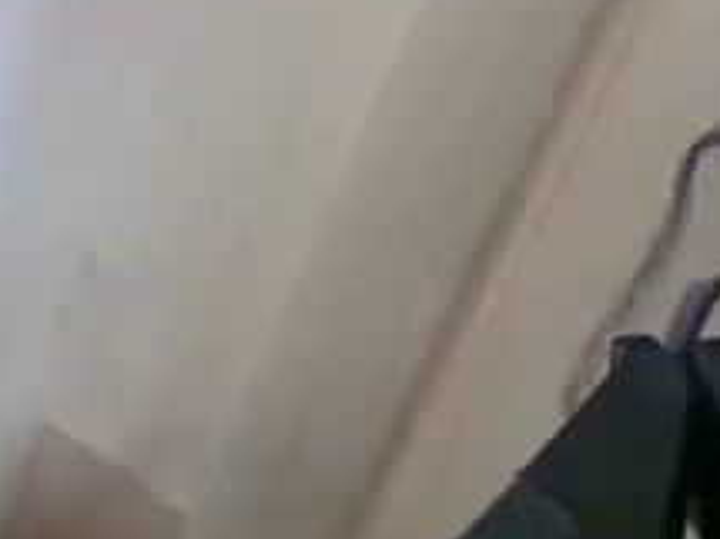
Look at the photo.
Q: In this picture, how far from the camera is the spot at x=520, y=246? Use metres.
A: 0.195 m.
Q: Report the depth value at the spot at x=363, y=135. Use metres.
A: 0.206 m.
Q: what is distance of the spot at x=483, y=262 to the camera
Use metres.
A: 0.198 m.
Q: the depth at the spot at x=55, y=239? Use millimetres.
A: 240 mm.
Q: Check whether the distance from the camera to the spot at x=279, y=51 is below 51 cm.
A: Yep.
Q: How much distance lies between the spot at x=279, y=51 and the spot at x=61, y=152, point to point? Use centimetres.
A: 5.4 cm.
